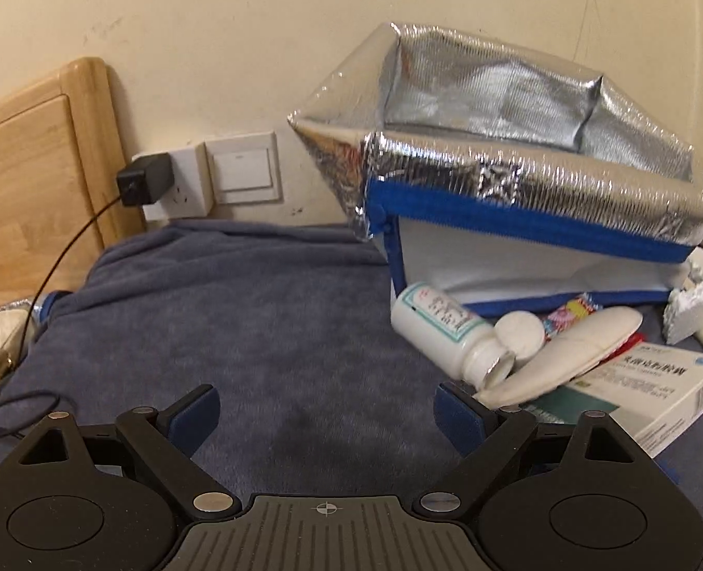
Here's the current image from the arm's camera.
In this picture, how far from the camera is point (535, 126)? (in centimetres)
38.5 centimetres
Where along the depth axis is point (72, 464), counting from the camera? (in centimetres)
5.8 centimetres
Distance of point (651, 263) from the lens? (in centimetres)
22.1 centimetres
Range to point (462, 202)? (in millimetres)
184 millimetres
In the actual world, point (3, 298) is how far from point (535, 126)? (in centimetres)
82.7 centimetres
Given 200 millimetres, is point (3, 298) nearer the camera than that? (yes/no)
no
